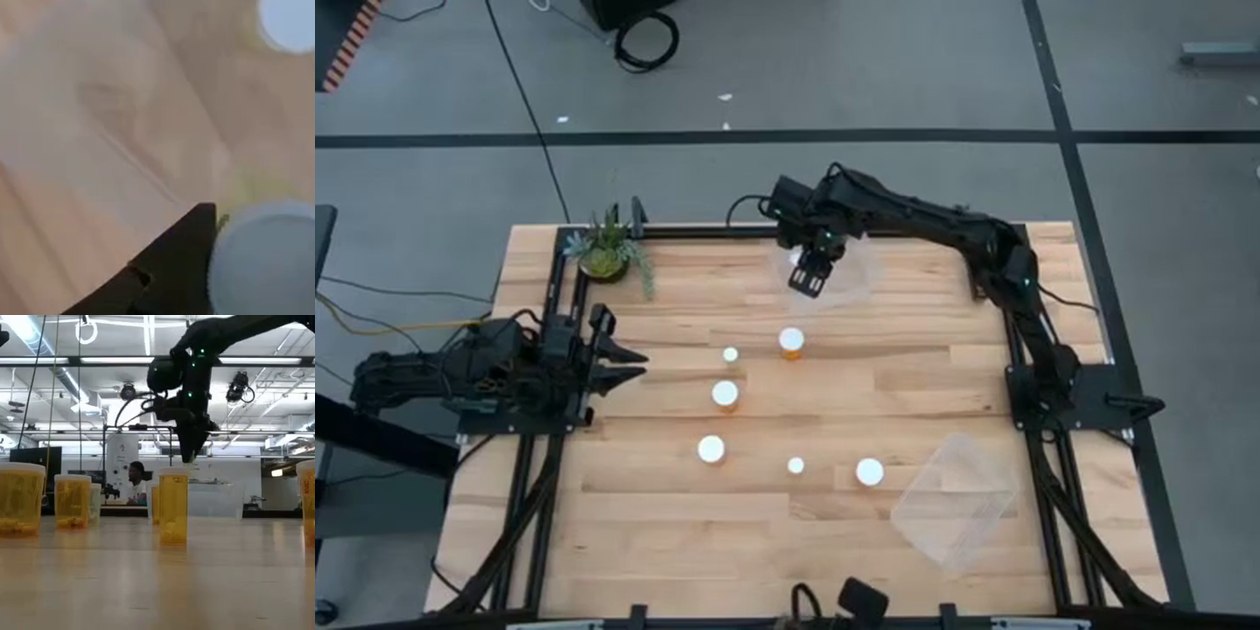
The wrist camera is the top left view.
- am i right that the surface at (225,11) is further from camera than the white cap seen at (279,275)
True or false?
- true
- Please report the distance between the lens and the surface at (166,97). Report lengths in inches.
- about 8.8 inches
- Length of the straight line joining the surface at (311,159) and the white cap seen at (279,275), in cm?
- about 15.4 centimetres
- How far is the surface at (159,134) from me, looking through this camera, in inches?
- about 8.9 inches
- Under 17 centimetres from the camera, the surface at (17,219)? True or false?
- false
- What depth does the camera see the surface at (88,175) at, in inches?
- about 9.1 inches
